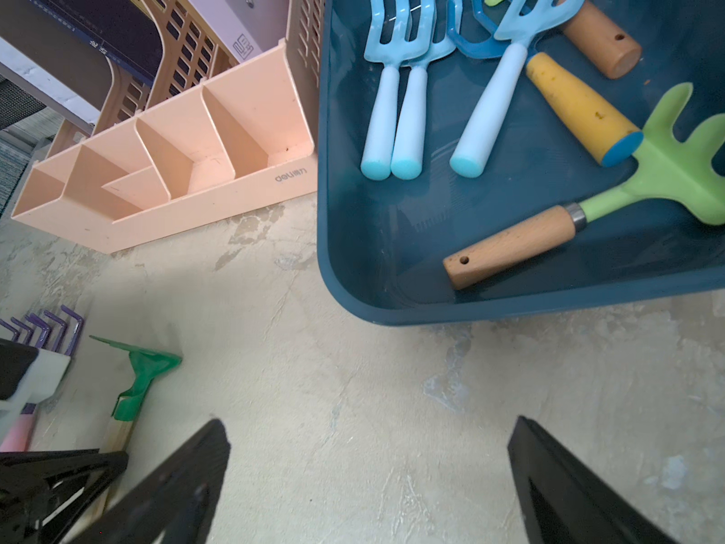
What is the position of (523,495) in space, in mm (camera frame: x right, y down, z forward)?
(51, 65, 95)

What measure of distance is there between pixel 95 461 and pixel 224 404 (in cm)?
10.3

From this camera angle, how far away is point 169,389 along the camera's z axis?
29.2 cm

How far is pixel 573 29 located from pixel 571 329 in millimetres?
218

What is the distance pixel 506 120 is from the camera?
0.242 m

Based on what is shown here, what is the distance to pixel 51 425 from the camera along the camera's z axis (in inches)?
13.24

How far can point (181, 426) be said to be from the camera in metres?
0.271

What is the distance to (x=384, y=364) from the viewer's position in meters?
0.220

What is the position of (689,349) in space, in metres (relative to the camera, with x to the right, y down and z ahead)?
(0.177, 0.039, 0.161)

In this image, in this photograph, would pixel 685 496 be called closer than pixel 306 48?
Yes

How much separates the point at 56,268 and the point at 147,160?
0.815 feet

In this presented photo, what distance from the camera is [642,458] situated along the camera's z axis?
6.03 inches

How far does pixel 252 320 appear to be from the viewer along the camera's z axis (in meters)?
0.280

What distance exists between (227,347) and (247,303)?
4.1cm

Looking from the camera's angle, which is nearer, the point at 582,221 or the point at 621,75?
the point at 582,221

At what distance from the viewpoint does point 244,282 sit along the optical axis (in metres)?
0.300

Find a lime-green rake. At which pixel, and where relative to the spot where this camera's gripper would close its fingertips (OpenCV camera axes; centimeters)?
(693, 174), offset (18.9, -10.3, 7.6)

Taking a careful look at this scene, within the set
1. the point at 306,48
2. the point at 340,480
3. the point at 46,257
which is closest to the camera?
the point at 340,480
